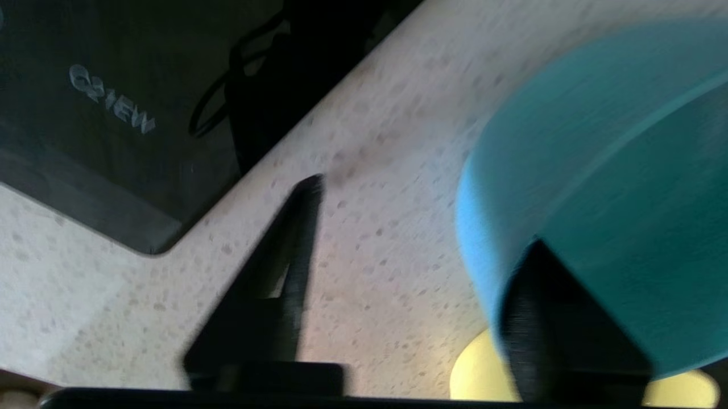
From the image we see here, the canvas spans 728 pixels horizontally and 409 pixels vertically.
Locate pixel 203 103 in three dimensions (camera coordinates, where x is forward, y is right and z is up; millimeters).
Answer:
(97, -44, 28)

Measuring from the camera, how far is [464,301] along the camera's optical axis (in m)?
0.170

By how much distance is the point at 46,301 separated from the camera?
13.3 centimetres

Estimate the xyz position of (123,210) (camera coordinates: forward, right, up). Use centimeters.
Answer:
(11.0, -7.4, 0.0)

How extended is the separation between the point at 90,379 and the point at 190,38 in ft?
0.530

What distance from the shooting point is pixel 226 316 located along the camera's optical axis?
8.0 centimetres

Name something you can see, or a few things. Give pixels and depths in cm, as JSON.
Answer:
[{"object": "hob", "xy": [85, 124], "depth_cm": 9.4}]

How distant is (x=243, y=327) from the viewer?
0.078 m

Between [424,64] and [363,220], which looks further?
[363,220]

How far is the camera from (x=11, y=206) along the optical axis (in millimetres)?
109

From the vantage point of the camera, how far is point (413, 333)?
0.179 meters

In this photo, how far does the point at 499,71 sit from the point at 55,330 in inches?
7.36

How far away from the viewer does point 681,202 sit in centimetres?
13.6

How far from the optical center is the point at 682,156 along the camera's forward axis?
13.1 cm

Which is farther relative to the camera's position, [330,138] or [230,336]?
[330,138]

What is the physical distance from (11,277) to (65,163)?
0.059 meters

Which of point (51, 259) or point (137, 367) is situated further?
point (137, 367)

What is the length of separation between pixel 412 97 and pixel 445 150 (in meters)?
0.022
